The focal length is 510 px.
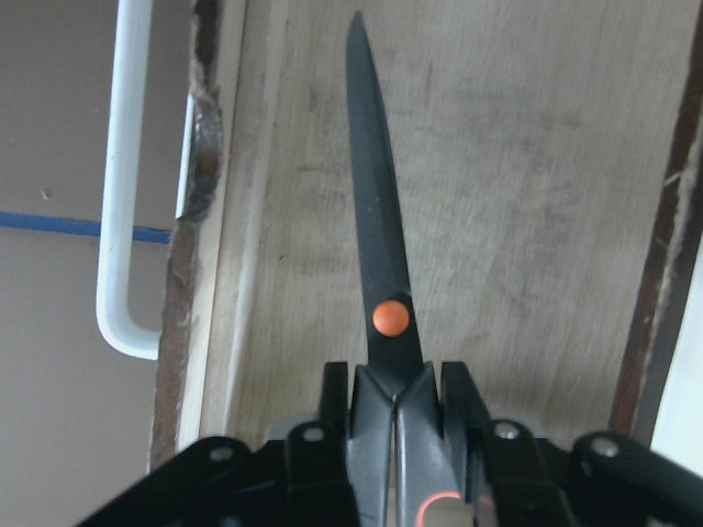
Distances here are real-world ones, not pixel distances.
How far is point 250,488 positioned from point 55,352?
315mm

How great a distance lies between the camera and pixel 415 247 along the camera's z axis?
0.239 metres

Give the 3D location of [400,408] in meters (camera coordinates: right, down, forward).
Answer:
(0.011, 0.041, 0.144)

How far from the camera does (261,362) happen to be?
24.9 centimetres

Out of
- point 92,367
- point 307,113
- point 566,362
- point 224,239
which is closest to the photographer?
point 224,239

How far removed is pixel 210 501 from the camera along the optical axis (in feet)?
0.314

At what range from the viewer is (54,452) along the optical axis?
1.208 ft

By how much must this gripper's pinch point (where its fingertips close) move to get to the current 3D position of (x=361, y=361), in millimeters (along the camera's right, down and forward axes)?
(-11, 9, 89)

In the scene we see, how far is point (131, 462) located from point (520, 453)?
1.173 ft

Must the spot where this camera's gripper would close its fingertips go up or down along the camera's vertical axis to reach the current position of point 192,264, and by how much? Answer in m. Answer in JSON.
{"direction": "up", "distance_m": 0.038}

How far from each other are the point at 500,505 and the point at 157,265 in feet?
1.038

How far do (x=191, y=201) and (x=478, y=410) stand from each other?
0.380 ft

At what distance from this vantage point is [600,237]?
24.1 cm

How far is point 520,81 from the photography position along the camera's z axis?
0.743ft

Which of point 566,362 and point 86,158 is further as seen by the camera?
point 86,158

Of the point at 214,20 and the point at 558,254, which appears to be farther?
the point at 558,254

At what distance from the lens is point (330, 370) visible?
0.149 m

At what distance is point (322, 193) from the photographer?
0.769ft

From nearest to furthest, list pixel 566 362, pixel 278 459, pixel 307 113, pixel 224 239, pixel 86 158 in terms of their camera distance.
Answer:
pixel 278 459, pixel 224 239, pixel 307 113, pixel 566 362, pixel 86 158

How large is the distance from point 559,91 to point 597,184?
0.046 metres

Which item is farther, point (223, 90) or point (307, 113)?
point (307, 113)

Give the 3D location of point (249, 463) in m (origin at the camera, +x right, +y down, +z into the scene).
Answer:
(-0.023, 0.042, 0.107)

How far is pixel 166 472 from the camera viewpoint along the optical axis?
97mm

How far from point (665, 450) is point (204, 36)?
0.195 m

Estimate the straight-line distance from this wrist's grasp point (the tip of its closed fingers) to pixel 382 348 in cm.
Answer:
2.2

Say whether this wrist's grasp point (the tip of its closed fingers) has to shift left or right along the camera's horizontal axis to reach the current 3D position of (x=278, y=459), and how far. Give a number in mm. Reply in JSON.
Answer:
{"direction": "left", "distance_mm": 28}

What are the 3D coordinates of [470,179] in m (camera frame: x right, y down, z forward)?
(0.050, -0.038, 0.234)
